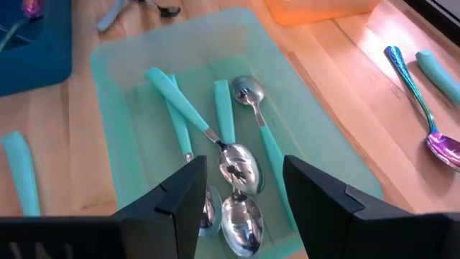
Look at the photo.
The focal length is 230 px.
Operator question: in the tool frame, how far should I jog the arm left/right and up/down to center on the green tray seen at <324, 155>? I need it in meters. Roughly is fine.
right 0.09 meters / down 0.06 meters
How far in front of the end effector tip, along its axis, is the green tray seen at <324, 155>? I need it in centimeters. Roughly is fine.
13 centimeters
